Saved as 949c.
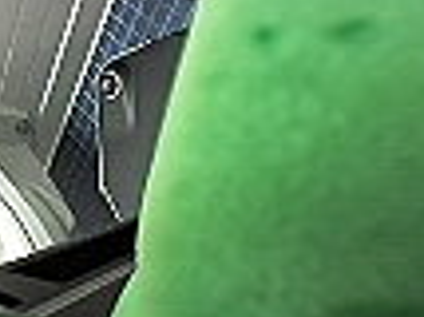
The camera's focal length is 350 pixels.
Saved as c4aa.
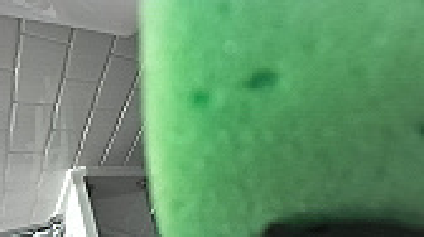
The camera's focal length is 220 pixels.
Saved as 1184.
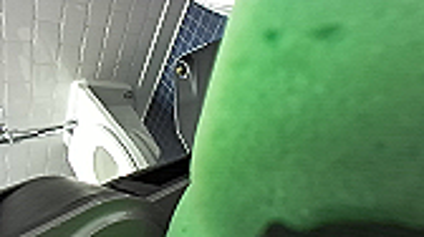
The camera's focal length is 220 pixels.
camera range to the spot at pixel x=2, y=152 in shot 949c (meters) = 0.984
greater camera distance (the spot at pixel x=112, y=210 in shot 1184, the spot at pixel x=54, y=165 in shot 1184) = spot at pixel x=54, y=165 in shot 1184
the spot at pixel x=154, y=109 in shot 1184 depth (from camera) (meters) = 1.280
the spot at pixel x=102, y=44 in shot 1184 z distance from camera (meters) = 0.899
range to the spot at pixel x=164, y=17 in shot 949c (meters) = 0.927
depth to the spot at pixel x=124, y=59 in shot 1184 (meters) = 1.016
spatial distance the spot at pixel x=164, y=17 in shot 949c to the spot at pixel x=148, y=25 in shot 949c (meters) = 0.057
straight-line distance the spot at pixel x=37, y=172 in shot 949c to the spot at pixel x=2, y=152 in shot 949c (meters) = 0.121
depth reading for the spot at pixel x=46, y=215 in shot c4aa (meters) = 0.757
